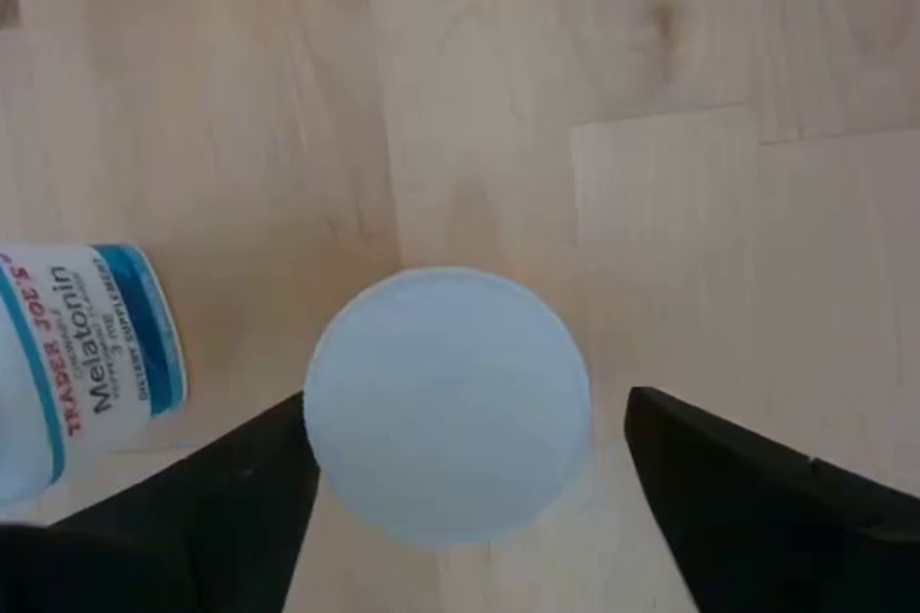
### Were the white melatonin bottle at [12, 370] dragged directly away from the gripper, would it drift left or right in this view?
left

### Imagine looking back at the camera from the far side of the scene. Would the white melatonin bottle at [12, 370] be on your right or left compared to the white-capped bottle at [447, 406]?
right

